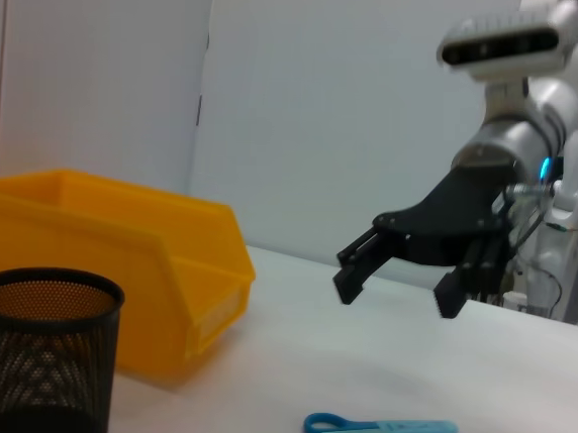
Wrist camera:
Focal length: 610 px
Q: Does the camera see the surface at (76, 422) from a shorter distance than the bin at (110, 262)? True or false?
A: true
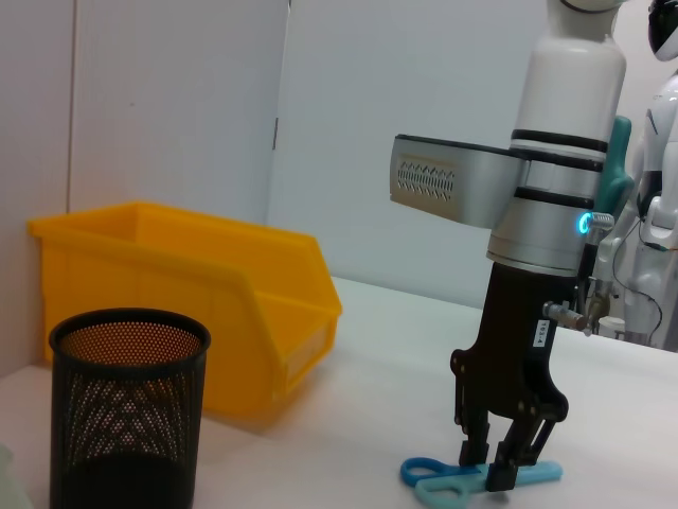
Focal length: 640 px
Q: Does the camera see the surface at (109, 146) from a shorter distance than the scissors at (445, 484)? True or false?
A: false
